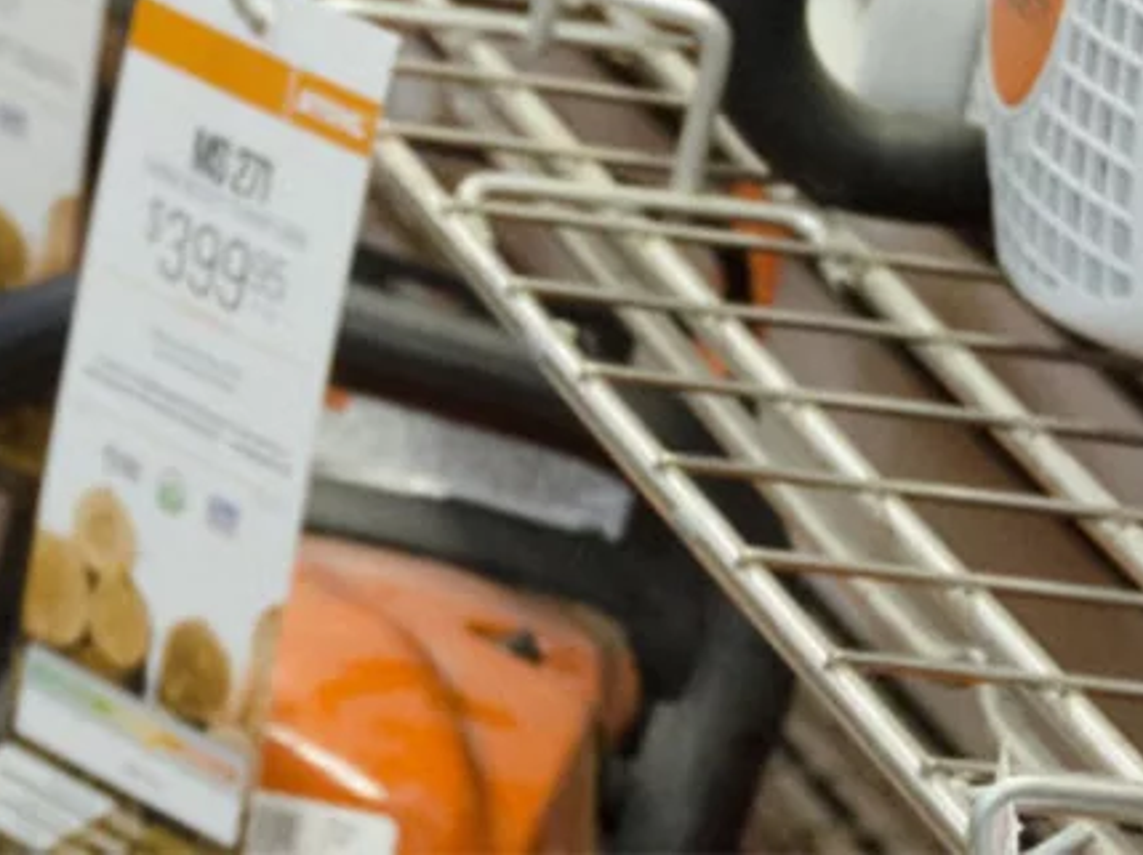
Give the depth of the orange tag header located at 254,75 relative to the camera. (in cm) approx. 177.4cm
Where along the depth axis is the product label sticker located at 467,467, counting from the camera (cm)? approx. 196.4cm
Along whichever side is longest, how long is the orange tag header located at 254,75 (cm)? approx. 6.6cm
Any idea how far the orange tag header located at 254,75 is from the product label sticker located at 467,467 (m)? approx. 0.222m
